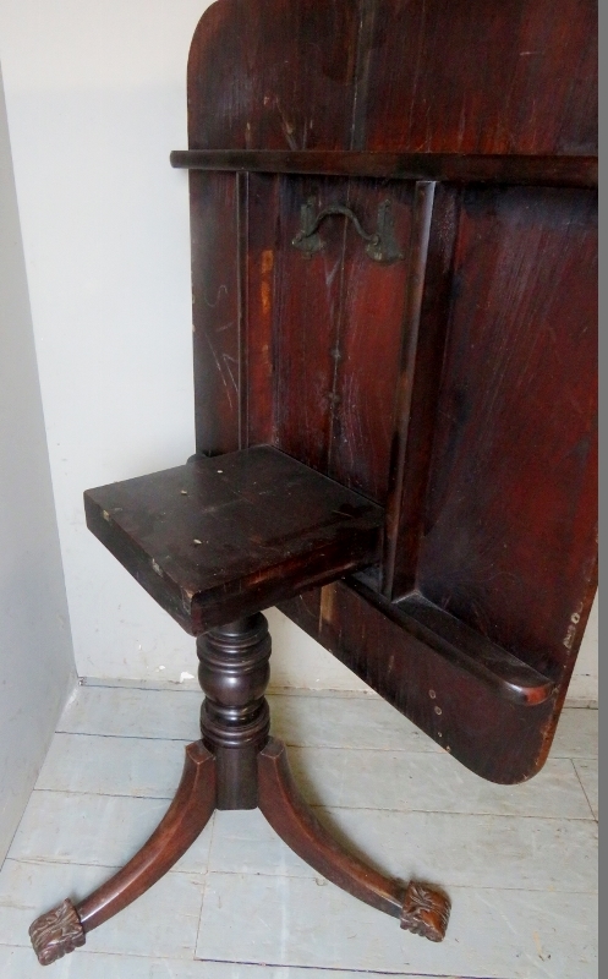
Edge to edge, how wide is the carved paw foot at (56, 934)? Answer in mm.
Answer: Looks like 82 mm.
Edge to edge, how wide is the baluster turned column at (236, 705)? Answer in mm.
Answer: Looks like 99 mm.
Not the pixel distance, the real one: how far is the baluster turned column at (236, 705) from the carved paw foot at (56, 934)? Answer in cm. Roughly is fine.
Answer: Close to 46 cm.
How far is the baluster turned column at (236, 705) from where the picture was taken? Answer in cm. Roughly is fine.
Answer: The camera is 164 cm from the baluster turned column at (236, 705).
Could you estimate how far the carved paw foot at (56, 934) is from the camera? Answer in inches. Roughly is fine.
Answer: Somewhere near 64 in.
